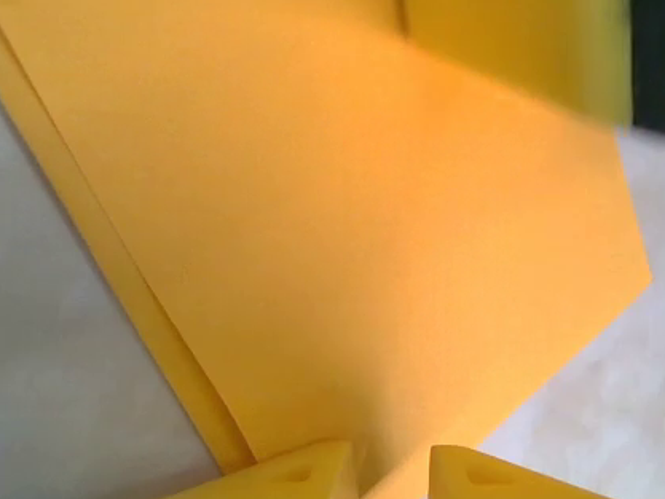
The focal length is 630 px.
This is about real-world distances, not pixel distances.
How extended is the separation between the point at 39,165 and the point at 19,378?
2.3 centimetres

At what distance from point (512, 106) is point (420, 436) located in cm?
5.8

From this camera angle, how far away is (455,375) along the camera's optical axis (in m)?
0.105

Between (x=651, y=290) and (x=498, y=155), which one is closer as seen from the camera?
(x=498, y=155)

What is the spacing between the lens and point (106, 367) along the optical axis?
0.245ft

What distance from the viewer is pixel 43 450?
0.237ft

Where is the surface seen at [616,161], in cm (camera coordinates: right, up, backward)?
(5.7, 1.8, -12.2)

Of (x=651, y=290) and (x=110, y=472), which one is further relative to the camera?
(x=651, y=290)

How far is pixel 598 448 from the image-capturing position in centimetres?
13.1

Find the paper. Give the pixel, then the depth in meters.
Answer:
[346, 223], 0.090 meters

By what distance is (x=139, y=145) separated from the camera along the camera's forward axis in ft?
0.242

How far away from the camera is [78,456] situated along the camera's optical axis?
0.244ft

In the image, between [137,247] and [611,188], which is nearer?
[137,247]

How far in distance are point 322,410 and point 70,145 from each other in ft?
0.161

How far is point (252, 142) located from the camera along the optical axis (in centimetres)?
8.1

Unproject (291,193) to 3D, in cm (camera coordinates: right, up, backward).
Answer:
(-0.5, 0.7, -8.5)

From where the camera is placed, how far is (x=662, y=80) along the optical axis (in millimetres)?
49

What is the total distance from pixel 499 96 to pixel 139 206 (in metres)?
0.061
